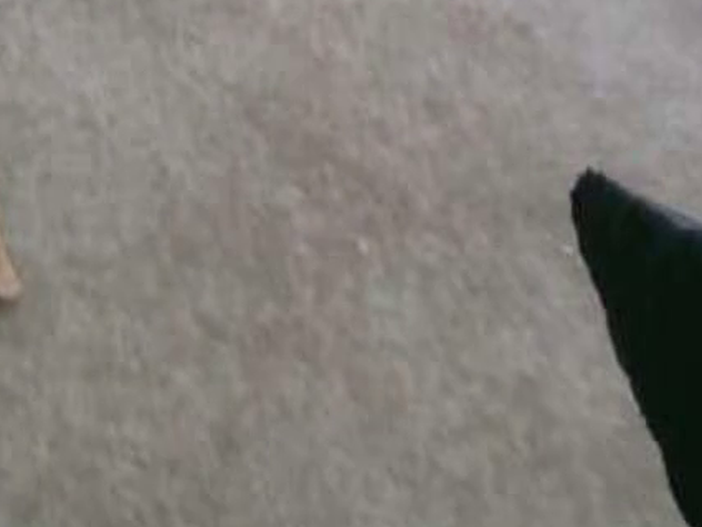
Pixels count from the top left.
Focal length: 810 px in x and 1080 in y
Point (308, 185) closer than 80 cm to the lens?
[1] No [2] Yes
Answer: [2] Yes
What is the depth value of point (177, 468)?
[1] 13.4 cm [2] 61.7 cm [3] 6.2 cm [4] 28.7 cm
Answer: [4] 28.7 cm
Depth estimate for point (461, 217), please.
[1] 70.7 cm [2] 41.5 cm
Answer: [2] 41.5 cm
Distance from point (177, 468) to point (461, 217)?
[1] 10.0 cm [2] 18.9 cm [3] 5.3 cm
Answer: [2] 18.9 cm
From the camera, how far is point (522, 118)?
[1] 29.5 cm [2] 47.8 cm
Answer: [2] 47.8 cm
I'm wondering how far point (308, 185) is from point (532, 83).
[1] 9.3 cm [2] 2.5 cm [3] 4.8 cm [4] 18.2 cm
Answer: [4] 18.2 cm
